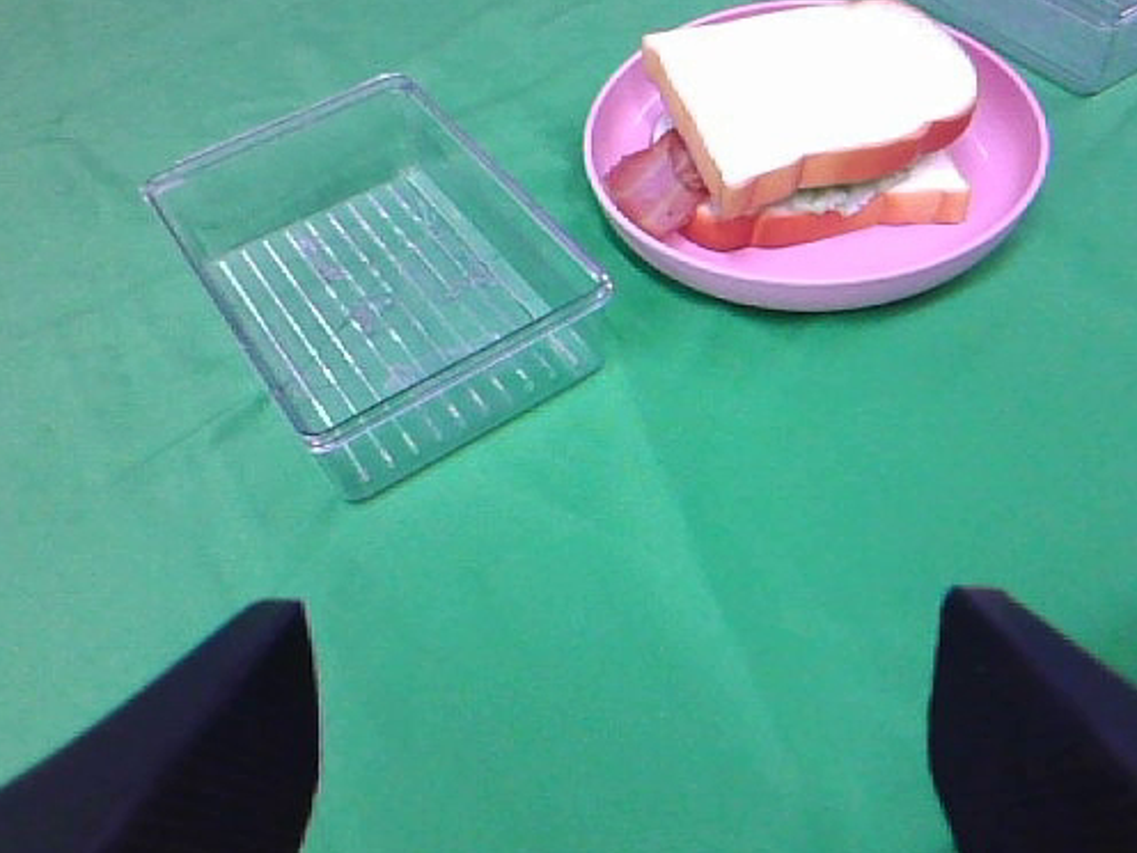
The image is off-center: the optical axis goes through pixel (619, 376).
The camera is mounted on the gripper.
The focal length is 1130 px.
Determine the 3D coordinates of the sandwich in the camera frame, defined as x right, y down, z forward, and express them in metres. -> 0.085, -0.111, 0.494
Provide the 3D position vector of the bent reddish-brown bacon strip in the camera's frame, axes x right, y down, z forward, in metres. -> 0.017, -0.085, 0.509
